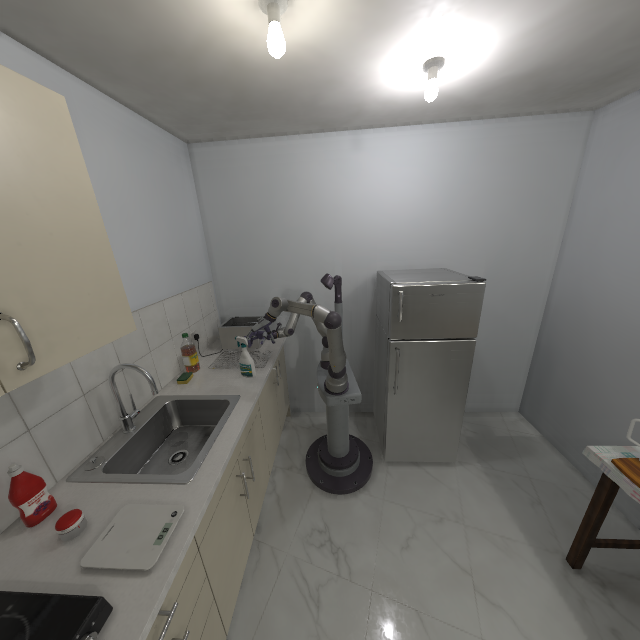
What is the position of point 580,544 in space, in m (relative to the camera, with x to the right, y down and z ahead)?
(1.341, 1.155, 1.282)

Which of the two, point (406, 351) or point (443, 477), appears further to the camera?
point (443, 477)

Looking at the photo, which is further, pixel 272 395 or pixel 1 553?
pixel 272 395

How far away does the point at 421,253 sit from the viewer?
2030 millimetres

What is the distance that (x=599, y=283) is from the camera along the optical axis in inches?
65.77

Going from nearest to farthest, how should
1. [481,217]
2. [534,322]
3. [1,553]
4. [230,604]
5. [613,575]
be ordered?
[1,553], [230,604], [613,575], [481,217], [534,322]

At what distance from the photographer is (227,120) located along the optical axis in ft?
5.044

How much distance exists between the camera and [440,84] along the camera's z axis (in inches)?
50.04

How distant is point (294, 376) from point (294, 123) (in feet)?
6.685

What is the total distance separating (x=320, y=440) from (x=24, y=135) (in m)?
2.305

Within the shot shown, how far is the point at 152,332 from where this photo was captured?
1.463 metres

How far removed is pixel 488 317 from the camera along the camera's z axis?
217.2 cm

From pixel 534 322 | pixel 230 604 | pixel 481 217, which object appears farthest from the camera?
pixel 534 322

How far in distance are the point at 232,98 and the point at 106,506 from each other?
1.872m

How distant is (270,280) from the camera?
2177 millimetres

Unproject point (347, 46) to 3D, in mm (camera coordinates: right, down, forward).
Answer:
(108, -1074, 978)

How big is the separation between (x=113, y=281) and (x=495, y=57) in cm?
180.4

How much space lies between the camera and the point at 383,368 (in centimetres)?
187.1

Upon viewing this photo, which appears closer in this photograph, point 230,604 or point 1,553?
point 1,553

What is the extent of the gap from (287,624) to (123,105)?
2736mm

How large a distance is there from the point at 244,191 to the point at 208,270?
0.711 metres

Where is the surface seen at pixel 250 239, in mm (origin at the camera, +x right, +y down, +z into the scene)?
(-578, -670, 2072)

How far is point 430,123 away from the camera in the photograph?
173.8 centimetres
